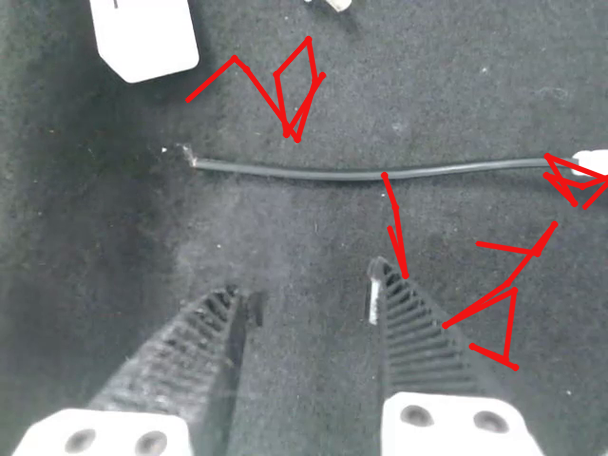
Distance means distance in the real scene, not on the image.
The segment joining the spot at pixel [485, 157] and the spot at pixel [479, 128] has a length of 11 millimetres.
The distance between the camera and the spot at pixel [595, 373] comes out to 151 millimetres.
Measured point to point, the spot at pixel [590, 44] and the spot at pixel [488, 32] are 36 millimetres apart.
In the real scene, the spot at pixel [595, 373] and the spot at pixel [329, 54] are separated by 149 millimetres, point to point.
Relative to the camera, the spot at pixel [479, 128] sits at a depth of 156 millimetres.
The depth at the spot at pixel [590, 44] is 154 millimetres.
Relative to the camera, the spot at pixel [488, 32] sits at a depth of 157 millimetres.
